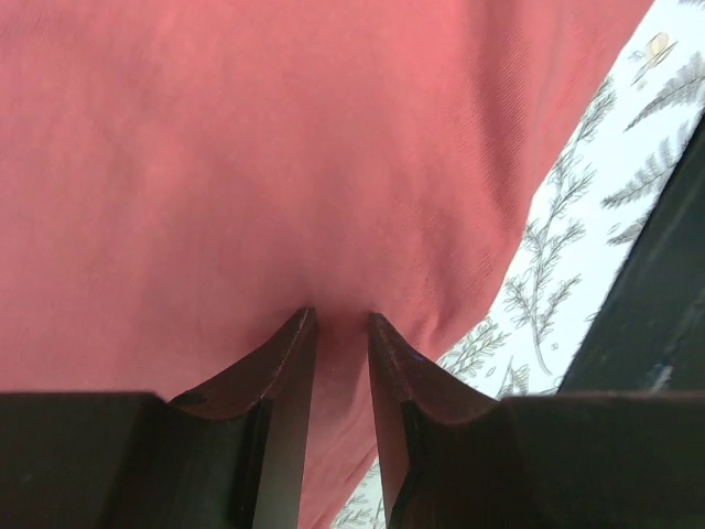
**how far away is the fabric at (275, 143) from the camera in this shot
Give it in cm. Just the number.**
12.9

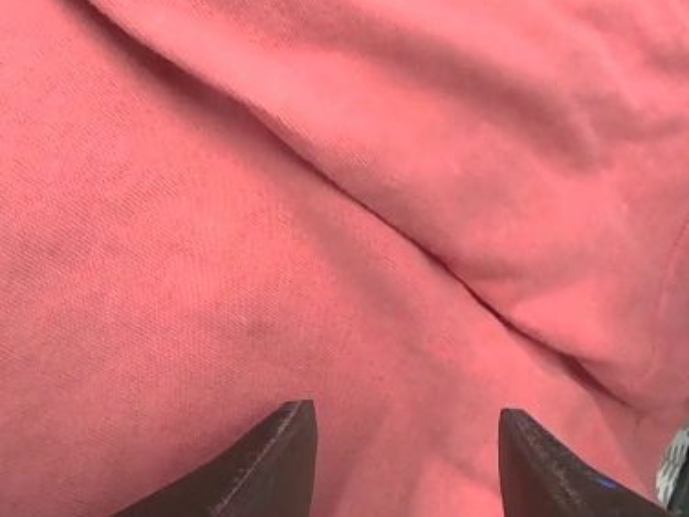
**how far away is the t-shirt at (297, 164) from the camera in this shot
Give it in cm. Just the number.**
14.9

